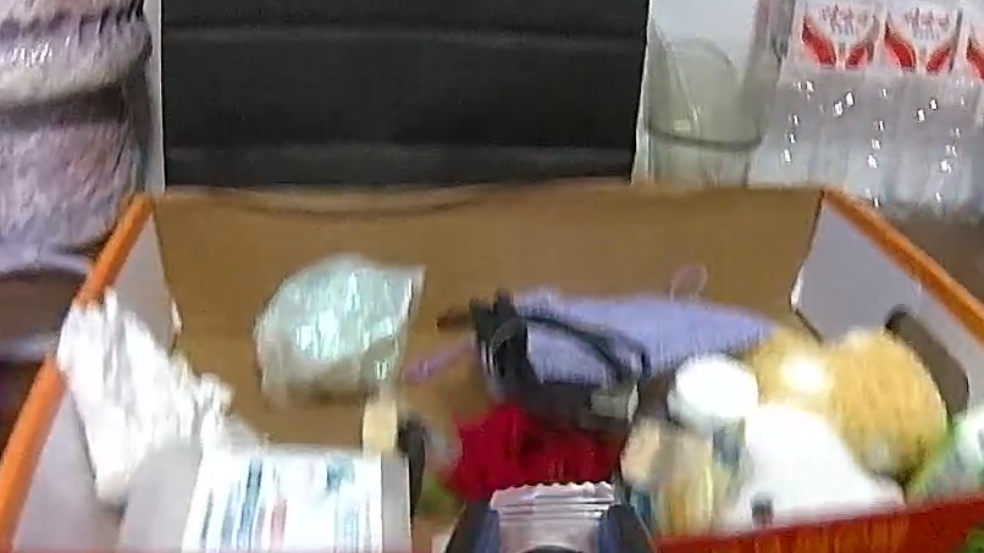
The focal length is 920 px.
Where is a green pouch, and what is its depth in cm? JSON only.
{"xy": [338, 327], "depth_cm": 33.9}
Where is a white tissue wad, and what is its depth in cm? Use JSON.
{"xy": [131, 401], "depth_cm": 26.4}
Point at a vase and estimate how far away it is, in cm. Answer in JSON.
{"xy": [39, 95], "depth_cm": 42.4}
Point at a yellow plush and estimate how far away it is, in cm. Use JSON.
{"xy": [851, 382], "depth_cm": 31.5}
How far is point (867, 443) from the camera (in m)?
0.305
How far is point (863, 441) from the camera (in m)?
0.304
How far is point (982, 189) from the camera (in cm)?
63.3
